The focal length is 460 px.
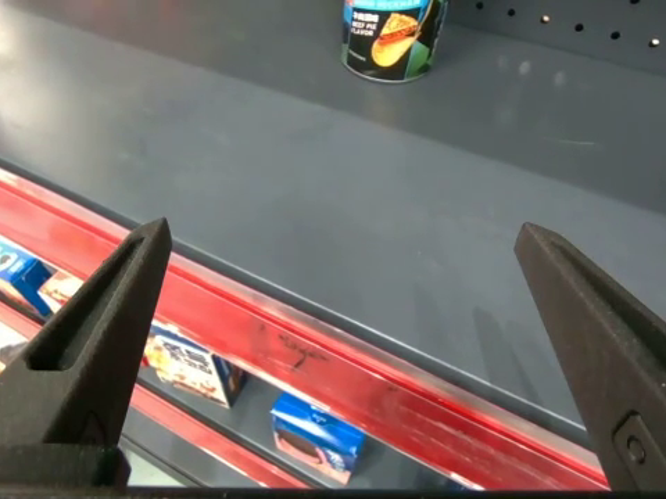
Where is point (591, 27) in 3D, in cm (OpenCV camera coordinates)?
(22.1, -19.1, 39.4)

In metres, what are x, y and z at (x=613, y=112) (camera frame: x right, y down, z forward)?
(0.208, -0.102, 0.343)

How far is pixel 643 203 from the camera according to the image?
0.289 m

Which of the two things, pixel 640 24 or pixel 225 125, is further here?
pixel 640 24

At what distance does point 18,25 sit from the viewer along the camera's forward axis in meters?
0.360

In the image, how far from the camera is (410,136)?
312mm

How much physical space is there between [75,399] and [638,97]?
1.384 ft

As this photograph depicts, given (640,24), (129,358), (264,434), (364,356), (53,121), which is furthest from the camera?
(264,434)

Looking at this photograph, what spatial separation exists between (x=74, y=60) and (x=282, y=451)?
44.1 centimetres

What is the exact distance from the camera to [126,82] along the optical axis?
321 mm

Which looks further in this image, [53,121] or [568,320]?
[53,121]

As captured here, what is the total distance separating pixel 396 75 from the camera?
347mm

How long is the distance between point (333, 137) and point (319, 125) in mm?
16

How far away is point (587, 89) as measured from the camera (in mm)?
359

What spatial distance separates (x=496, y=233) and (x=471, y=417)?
11.0 centimetres

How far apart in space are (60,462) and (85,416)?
0.58 inches

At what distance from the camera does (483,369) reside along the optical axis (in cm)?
21.5

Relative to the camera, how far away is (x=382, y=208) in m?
0.270

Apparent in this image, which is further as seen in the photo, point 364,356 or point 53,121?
point 53,121

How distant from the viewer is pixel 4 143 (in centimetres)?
27.7

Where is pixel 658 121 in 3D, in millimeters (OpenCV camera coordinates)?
(239, -95, 341)

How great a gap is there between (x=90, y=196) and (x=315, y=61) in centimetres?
20.0

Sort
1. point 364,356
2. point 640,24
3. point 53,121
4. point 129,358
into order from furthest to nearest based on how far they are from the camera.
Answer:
point 640,24 → point 53,121 → point 364,356 → point 129,358
